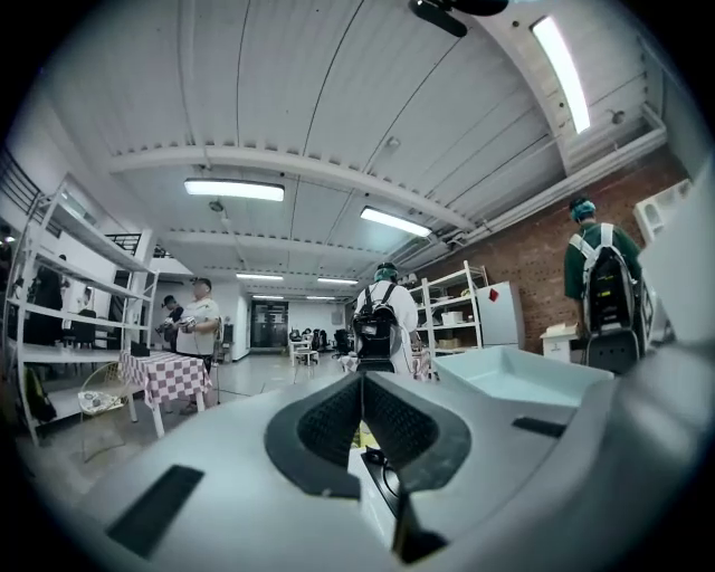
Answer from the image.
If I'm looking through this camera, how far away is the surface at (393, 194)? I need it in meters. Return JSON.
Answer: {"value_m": 2.03}
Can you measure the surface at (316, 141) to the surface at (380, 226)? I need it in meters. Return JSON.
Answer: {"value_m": 1.89}
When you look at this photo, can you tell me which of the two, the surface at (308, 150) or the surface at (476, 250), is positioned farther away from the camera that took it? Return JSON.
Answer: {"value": "surface at (476, 250)"}
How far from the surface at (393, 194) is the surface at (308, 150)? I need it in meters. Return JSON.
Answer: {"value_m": 1.17}
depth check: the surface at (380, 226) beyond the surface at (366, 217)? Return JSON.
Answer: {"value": true}
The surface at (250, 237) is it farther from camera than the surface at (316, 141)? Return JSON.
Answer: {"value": true}
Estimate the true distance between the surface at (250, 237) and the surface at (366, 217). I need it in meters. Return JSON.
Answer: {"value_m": 2.44}
